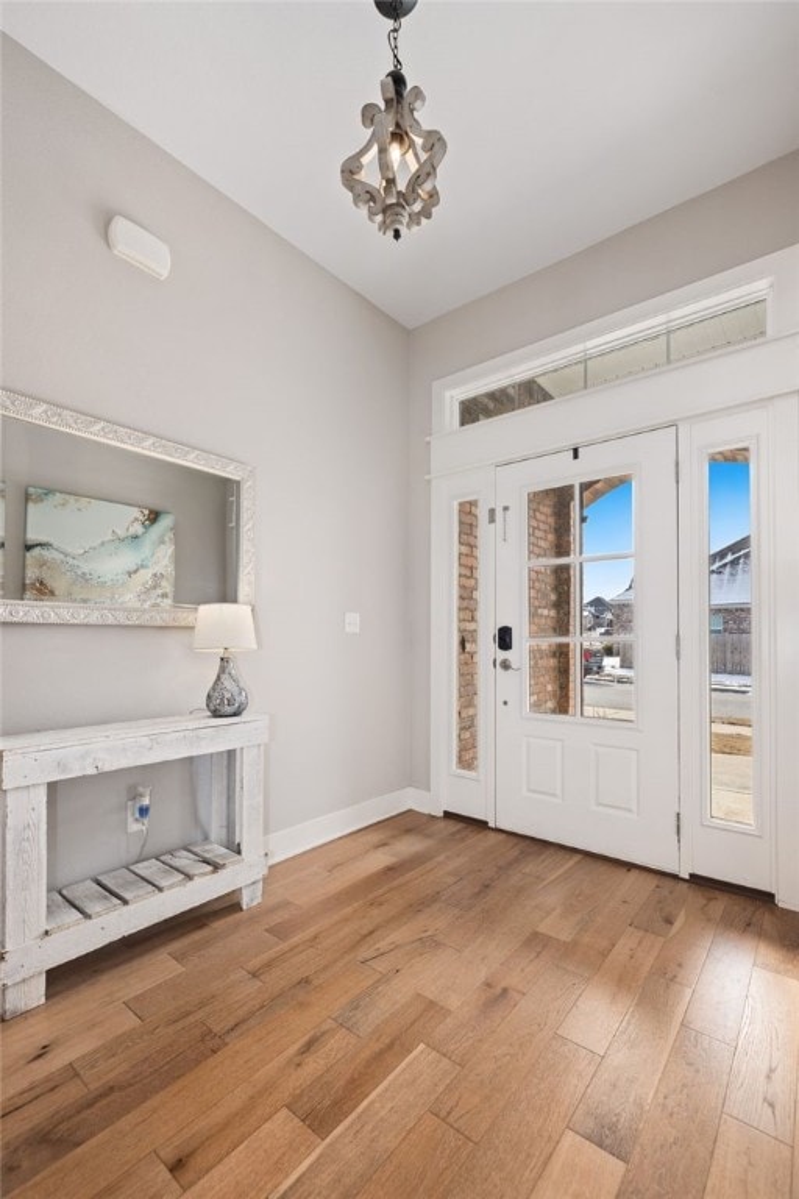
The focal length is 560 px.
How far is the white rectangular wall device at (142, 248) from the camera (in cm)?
228.1
